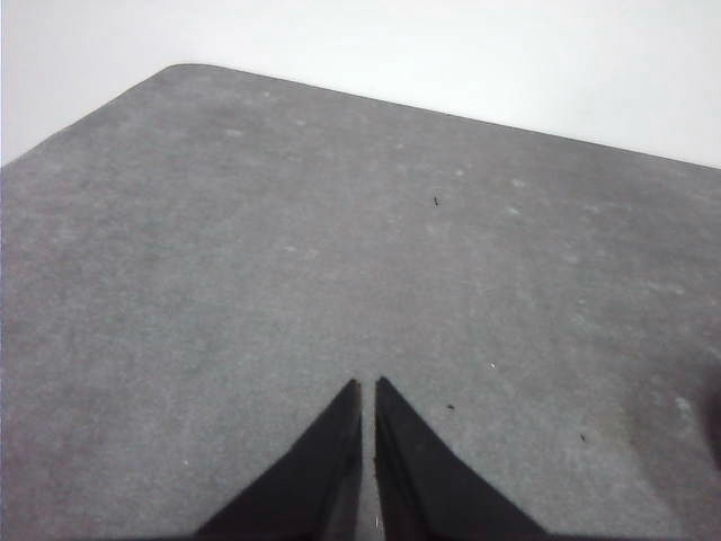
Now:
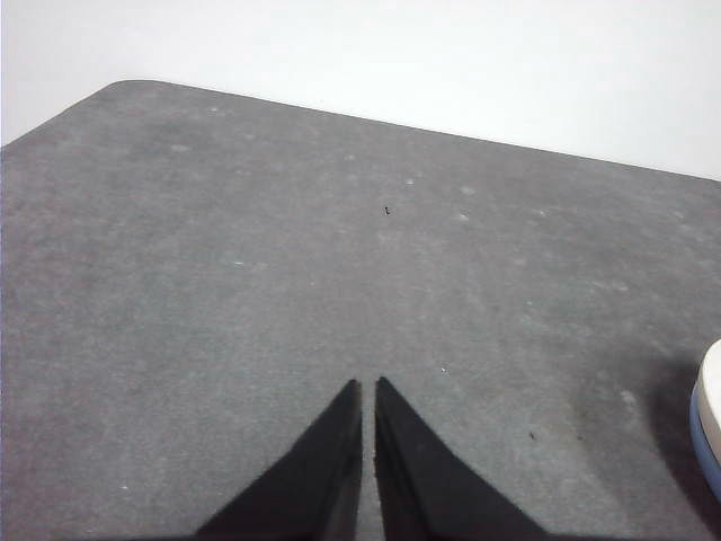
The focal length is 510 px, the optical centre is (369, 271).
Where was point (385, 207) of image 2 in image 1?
[434, 198]
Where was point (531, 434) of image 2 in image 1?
[581, 436]
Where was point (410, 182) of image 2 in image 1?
[460, 173]
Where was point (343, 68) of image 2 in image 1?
[395, 55]
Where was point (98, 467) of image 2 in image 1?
[161, 440]
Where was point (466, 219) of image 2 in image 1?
[517, 213]
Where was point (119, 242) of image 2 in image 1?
[178, 224]
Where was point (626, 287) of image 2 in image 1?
[683, 291]
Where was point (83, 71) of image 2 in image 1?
[141, 54]
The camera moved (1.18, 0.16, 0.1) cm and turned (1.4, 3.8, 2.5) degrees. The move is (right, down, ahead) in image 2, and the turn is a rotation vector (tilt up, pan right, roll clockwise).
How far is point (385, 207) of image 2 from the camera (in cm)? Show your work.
Match in image 1: (434, 198)
Lens distortion: small
Corrected for the turn = (434, 198) rotated by (-1.4, -3.8, -2.5) degrees = (397, 209)
Shift in x = 397 − 385 = 12 px
Pixels from centre = 397 − 369 = 28 px
Depth = (focal length × move right − pixels from centre × move ahead) / shift = (510 × 1.18 − 28 × 0.1) / 12 = (601.8 − 2.8) / 12 = 599 / 12 = 49.9 cm
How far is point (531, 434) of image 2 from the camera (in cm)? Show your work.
Match in image 1: (581, 436)
Lens distortion: small
Corrected for the turn = (581, 436) rotated by (-1.4, -3.8, -2.5) degrees = (551, 437)
Shift in x = 551 − 531 = 20 px
Pixels from centre = 551 − 369 = 182 px
Depth = (focal length × move right − pixels from centre × move ahead) / shift = (510 × 1.18 − 182 × 0.1) / 20 = (601.8 − 18.2) / 20 = 583.6 / 20 = 29.2 cm
